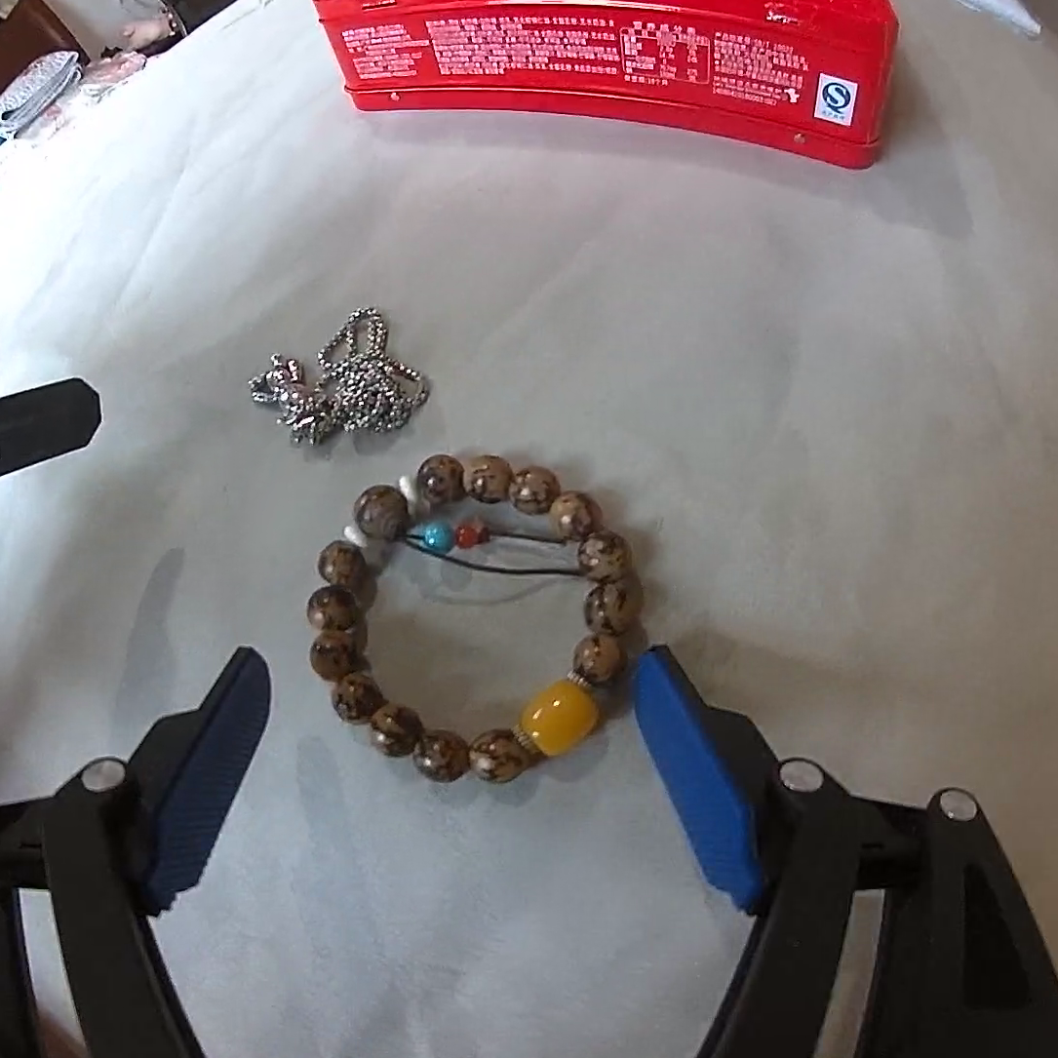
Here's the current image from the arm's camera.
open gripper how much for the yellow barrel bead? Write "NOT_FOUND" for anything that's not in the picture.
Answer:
0.016 m
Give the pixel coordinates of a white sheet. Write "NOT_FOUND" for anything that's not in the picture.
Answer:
(841, 502)
